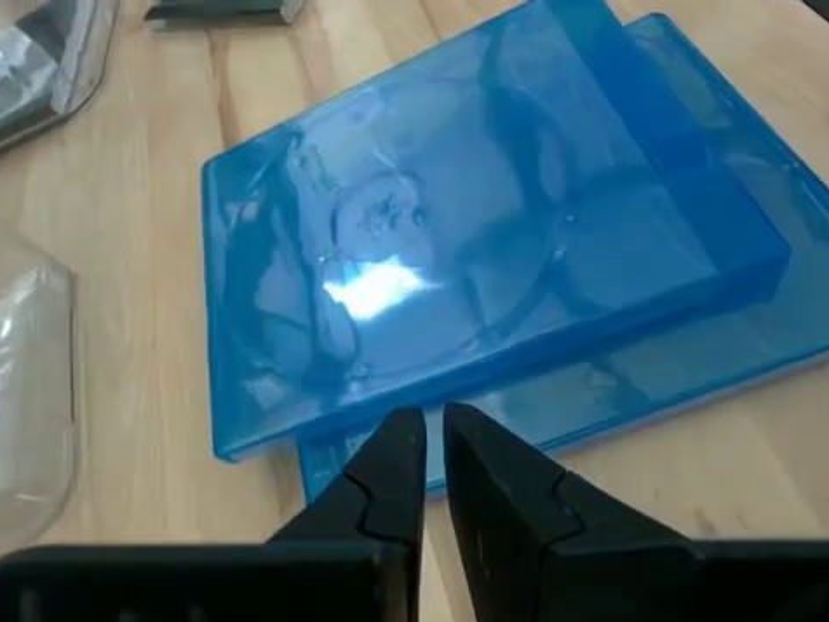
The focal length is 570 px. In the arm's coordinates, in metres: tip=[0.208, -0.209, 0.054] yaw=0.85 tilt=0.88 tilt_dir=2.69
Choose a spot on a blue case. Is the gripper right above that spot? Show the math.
Blue case: pixel (488, 215)
Spot straight below the gripper: (482, 486)
Gap right in the picture: about 0.013 m
Gap up in the picture: about 0.076 m
Picture right, in the arm's axes = (cos(yaw), sin(yaw)) = (cos(0.85), sin(0.85)) = (0.660, 0.751)
Picture up, in the arm's axes = (-sin(yaw), cos(yaw)) = (-0.751, 0.660)
Move = gap right * picture right + gap up * picture up = 0.013 * (0.660, 0.751) + 0.076 * (-0.751, 0.660) = (-0.048, 0.060) m
New position = tip + move = (0.208, -0.209) + (-0.048, 0.060) = (0.160, -0.149) m
Length of the move = sqrt((-0.048)^2 + 0.060^2) = 0.077 m
Lined up (within 0.02 m)? 0.077 >= 0.02, so no
